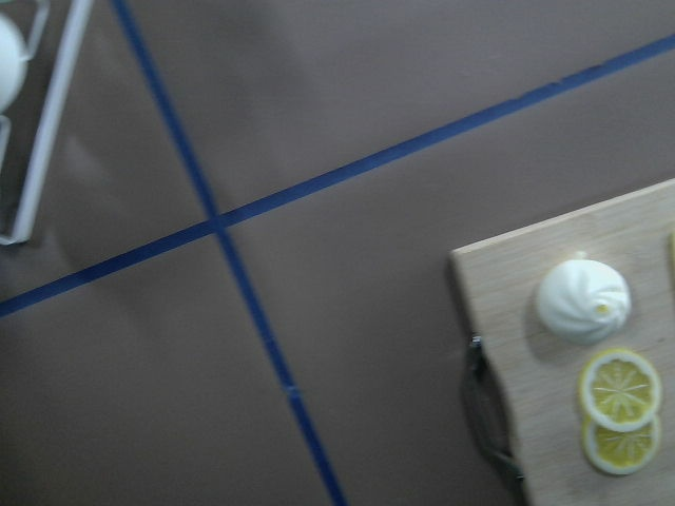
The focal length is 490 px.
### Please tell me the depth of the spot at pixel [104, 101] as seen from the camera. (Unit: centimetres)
~35.9 centimeters

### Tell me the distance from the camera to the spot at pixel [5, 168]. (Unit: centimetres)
~35.9 centimeters

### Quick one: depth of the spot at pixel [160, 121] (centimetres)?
~36.1 centimeters

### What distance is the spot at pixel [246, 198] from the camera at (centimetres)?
~36.7 centimeters

